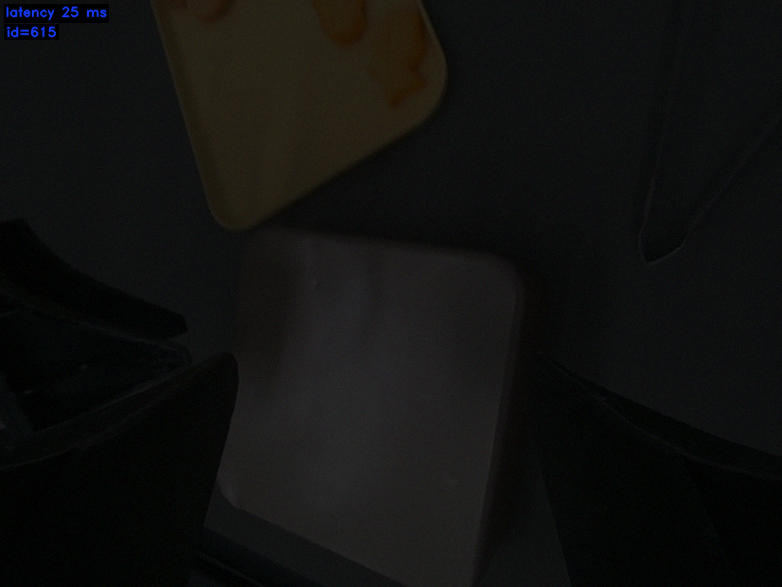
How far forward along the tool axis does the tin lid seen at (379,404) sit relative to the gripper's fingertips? Roughly 4 centimeters.
